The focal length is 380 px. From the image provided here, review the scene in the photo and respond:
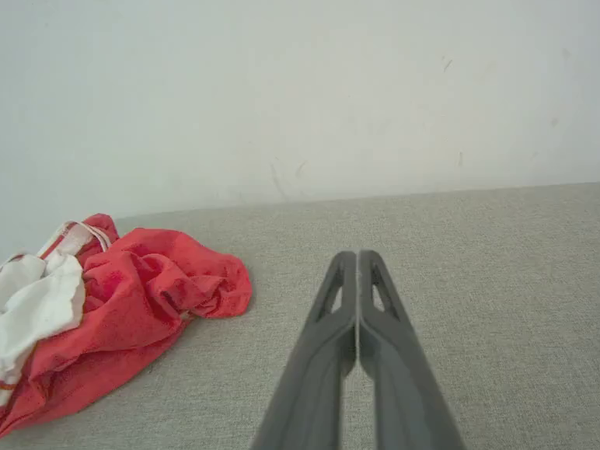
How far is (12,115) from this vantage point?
0.54m

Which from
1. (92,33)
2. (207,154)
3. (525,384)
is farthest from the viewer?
(207,154)

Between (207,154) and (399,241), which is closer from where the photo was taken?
(399,241)

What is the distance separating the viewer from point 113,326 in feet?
0.83

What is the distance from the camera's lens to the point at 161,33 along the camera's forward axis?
45.5 cm

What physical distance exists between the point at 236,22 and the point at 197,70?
0.08 metres

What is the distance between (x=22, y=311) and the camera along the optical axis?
0.27 m

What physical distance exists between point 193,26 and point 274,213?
231 mm

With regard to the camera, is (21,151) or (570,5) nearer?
(570,5)

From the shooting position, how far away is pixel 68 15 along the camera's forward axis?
0.45 metres

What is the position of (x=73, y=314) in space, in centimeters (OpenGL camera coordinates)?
(-13.3, -5.3, -25.5)

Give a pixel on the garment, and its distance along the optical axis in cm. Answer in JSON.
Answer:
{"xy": [131, 309], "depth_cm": 26.0}

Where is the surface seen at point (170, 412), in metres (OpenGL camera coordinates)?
(-0.076, -0.112, -0.249)

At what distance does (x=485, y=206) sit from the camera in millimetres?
375

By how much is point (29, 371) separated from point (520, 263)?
0.34m

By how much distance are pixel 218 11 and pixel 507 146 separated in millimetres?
401

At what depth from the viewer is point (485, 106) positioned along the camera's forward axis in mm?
458

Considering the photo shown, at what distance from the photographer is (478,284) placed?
0.914ft
